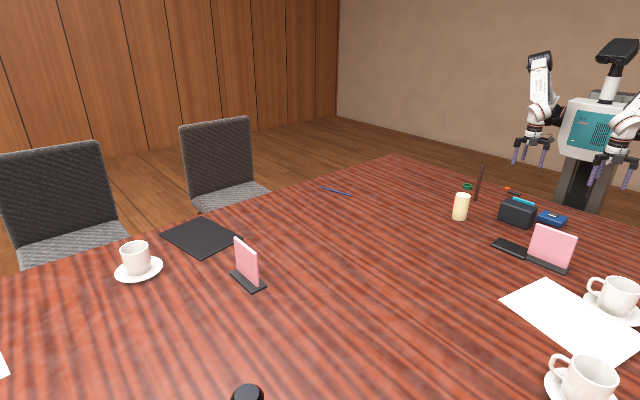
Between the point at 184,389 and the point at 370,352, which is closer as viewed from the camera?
the point at 184,389

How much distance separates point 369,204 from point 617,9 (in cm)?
374.2

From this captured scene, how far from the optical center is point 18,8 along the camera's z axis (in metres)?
3.546

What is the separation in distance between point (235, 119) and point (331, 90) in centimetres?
455.7

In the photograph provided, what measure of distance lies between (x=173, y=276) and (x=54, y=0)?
4062mm

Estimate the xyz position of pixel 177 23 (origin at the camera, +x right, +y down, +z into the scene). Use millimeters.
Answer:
(-1783, -2209, 4529)

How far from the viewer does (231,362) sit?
35.19 inches

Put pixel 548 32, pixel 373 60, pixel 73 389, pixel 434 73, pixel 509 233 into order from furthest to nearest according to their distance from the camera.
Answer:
pixel 373 60
pixel 434 73
pixel 548 32
pixel 509 233
pixel 73 389

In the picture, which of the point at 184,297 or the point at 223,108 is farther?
the point at 223,108

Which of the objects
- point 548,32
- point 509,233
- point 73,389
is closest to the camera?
point 73,389

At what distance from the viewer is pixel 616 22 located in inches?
140.17

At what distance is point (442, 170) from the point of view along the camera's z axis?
6.930 ft

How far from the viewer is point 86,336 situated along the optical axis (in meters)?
0.962

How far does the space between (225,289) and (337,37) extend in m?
6.024

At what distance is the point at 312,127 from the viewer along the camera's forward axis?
6.046 m

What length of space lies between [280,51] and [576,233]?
16.704 feet

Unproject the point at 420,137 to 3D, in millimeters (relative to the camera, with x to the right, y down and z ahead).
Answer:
(1549, -963, 5579)

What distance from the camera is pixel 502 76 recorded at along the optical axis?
448.4cm

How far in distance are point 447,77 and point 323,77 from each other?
2.218 m

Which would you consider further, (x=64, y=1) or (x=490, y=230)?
(x=64, y=1)

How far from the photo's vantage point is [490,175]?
4.176 meters

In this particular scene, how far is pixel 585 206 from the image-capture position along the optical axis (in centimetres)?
219.8

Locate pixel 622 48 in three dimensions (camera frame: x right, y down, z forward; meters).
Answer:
(1.457, -0.730, 1.744)
